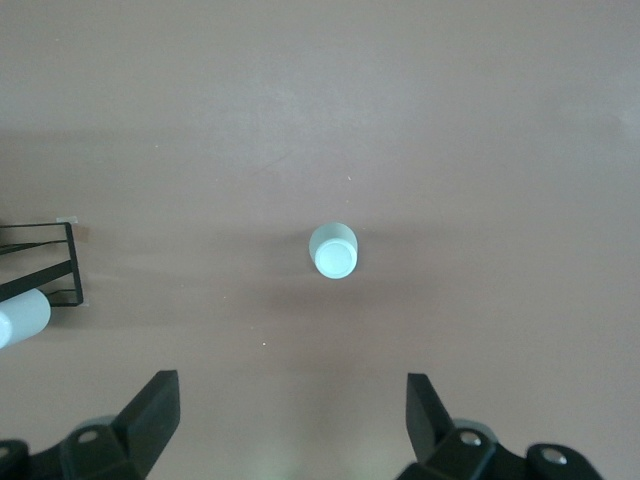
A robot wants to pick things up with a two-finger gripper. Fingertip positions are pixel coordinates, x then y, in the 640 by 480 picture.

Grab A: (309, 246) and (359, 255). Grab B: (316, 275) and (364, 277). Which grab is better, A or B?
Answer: A

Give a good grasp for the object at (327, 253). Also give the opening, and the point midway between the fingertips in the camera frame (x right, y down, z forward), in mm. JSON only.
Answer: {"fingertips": [[306, 256], [361, 245]], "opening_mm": 77, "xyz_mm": [16, 13, 538]}

